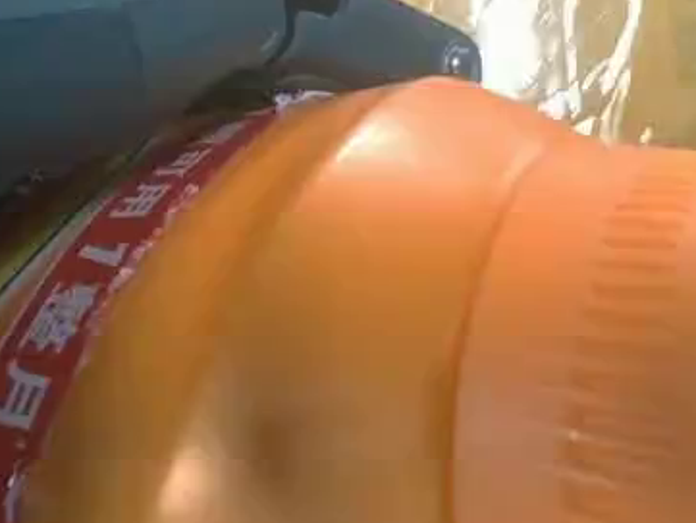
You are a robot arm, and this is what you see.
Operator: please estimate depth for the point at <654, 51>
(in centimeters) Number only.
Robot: 21.9
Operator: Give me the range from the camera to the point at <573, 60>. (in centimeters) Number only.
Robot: 23.3
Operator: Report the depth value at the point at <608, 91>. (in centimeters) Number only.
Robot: 21.6
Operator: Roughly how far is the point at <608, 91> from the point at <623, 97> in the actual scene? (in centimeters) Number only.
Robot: 0.6
